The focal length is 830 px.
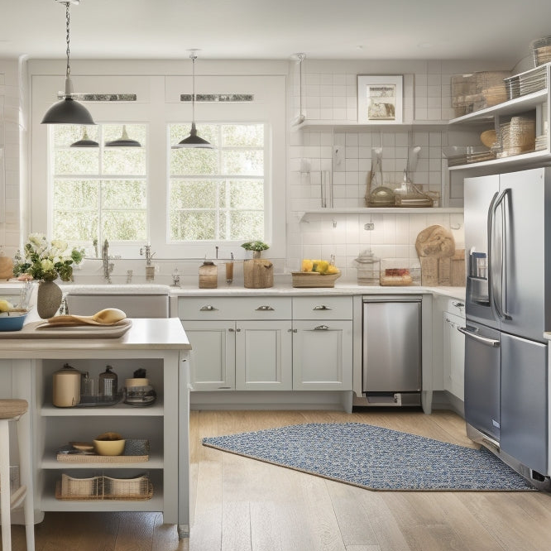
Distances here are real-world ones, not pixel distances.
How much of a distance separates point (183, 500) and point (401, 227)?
386 cm

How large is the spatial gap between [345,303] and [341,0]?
2297mm

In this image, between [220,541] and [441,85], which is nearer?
[220,541]

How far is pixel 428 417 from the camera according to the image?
624 cm

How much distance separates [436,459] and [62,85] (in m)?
4.27

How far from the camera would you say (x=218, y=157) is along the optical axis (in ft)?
23.0

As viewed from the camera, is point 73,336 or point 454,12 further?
point 454,12

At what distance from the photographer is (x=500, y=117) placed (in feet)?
20.7

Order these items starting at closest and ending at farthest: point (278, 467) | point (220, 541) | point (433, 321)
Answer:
1. point (220, 541)
2. point (278, 467)
3. point (433, 321)

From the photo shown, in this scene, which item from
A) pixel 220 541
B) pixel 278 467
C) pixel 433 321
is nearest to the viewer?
pixel 220 541

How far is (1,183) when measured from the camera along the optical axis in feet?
22.0

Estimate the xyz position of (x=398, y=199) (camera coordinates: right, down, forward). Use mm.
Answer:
(1001, -617, 6729)

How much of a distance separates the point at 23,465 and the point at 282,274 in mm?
3747

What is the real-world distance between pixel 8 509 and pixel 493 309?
2942 mm

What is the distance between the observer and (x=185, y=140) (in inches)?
244

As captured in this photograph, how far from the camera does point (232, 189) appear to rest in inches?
276

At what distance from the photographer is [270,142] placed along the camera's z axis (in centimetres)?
694

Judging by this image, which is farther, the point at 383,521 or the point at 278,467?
the point at 278,467

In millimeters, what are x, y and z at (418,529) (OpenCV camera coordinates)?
(658, 1173, 3808)

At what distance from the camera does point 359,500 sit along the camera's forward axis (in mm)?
4248

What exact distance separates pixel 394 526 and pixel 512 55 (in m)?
4.21

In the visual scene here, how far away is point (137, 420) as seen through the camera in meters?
3.90

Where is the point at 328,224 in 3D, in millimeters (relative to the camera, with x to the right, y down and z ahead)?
(441, -427, 6941)
